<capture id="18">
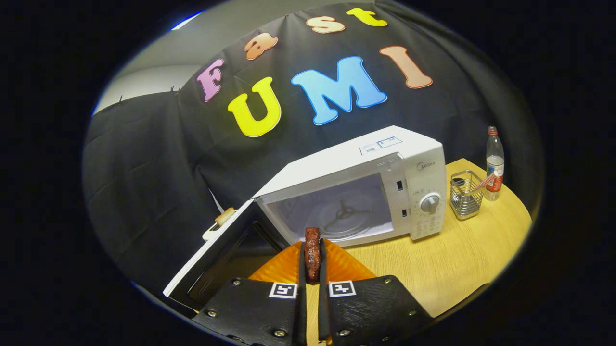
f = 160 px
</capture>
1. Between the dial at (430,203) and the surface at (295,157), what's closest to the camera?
the dial at (430,203)
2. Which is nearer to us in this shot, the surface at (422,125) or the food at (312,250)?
the food at (312,250)
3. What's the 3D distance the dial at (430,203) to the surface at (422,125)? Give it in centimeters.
about 49.5 cm
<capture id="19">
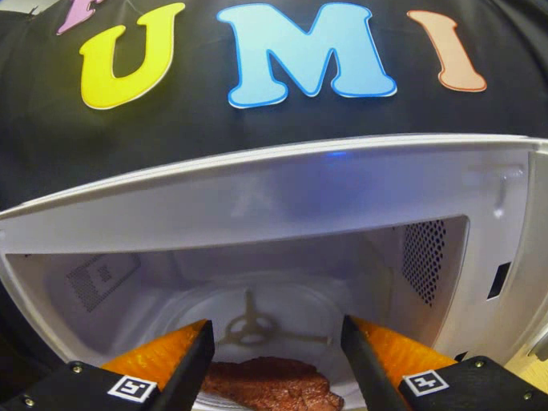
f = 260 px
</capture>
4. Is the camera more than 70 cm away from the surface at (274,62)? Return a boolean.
false
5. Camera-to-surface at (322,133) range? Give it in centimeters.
about 47.7 cm
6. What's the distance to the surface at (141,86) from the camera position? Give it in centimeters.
about 47.0 cm
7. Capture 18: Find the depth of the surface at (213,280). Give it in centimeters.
about 14.3 cm
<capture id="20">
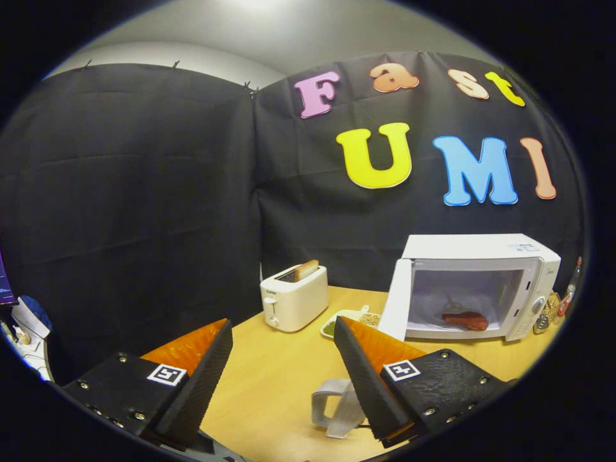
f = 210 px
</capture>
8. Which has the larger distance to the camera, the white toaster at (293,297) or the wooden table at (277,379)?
the white toaster
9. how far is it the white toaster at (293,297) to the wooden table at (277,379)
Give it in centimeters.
about 22.6 cm
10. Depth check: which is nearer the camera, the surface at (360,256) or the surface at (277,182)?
the surface at (360,256)
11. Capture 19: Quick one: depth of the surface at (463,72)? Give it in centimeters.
about 40.1 cm
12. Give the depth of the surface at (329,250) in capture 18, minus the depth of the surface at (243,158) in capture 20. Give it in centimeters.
-79.5 cm
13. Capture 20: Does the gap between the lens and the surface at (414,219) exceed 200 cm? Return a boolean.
false
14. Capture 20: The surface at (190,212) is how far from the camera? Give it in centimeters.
about 71.2 cm
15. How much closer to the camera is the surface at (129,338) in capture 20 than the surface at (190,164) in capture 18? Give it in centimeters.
33.7 cm
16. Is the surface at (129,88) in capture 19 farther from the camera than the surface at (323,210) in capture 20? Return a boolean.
false
